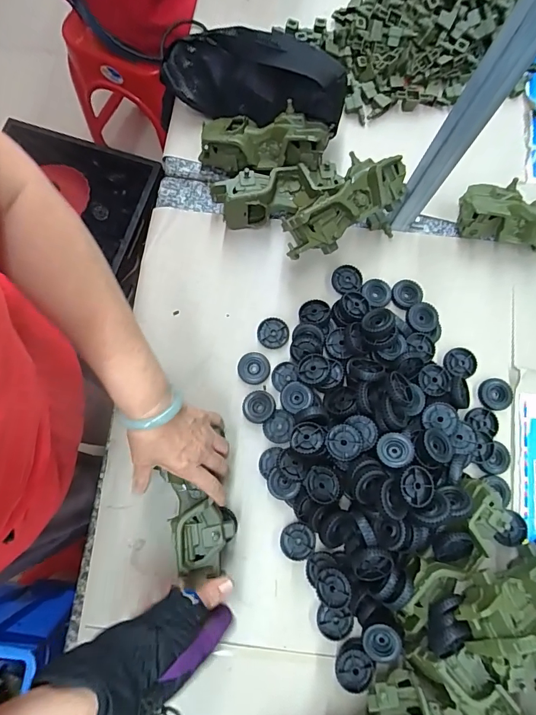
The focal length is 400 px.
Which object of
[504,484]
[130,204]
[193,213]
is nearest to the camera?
[504,484]

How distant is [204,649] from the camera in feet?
1.25

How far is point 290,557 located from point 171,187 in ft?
1.83

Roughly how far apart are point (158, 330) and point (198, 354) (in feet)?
0.22

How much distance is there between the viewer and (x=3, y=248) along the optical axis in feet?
0.94

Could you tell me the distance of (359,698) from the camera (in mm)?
464

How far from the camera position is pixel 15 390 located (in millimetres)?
225

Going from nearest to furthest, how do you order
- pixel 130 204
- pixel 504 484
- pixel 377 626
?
pixel 377 626
pixel 504 484
pixel 130 204

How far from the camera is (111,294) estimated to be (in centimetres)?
34.5

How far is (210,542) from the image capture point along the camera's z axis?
1.493 feet

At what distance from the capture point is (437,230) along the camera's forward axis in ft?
2.05

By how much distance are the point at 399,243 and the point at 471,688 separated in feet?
1.84

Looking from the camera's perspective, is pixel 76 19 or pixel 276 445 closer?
pixel 276 445

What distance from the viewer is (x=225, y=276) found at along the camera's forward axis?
593 mm

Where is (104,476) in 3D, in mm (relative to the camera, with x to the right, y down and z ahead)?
(-217, 157, 528)

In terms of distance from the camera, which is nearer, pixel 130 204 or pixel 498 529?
pixel 498 529

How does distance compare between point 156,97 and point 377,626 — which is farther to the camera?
point 156,97

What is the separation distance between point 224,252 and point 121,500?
0.38 m

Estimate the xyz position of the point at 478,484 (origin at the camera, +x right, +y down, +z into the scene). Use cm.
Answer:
(25.3, 15.2, 47.9)

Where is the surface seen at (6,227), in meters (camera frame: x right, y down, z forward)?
(-0.185, -0.092, 0.282)

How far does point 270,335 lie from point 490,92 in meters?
0.36

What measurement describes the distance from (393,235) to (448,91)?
0.28m

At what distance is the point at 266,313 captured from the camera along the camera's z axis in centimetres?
57.0
